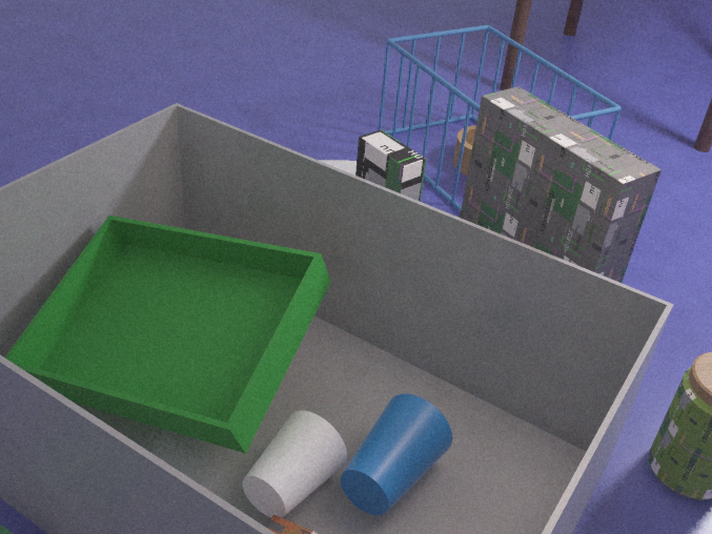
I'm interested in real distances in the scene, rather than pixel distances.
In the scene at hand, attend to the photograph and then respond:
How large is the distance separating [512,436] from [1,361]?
521mm

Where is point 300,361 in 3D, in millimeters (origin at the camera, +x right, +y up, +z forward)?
(-65, -110, 933)

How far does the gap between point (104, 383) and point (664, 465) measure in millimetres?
576

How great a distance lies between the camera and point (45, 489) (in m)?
0.682

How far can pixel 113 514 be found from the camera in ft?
2.051

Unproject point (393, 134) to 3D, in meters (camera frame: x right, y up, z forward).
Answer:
(0.063, 0.222, 1.334)

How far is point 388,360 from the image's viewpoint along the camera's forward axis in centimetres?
94.5

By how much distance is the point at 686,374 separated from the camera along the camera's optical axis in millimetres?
788

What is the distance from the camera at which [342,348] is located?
3.134ft

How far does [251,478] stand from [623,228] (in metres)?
0.432

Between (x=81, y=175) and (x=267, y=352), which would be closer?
(x=267, y=352)

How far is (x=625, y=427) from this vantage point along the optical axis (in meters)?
0.892

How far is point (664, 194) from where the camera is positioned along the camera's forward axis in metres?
1.300

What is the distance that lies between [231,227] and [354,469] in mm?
388

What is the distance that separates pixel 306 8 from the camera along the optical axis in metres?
1.852

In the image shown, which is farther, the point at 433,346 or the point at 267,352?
the point at 433,346
